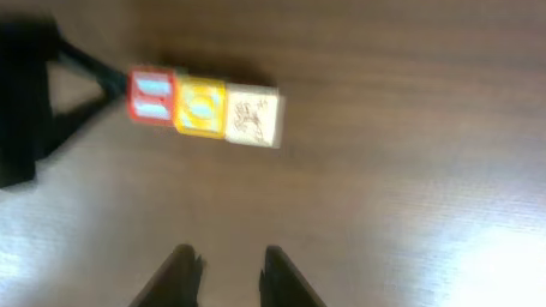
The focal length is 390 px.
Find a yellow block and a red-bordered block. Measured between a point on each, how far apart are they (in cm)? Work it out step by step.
Yellow block: at (199, 107), depth ≈ 23.1 cm
Red-bordered block: at (151, 92), depth ≈ 23.4 cm
Offset in the image plane ≈ 3.0 cm
Depth offset = 23.4 - 23.1 = 0.3 cm
Distance = √(offset in the image plane² + depth offset²) = √(3.0² + 0.3²) = 3.0 cm
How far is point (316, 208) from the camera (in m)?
0.258
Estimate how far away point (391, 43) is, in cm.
23.4
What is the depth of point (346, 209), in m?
0.255
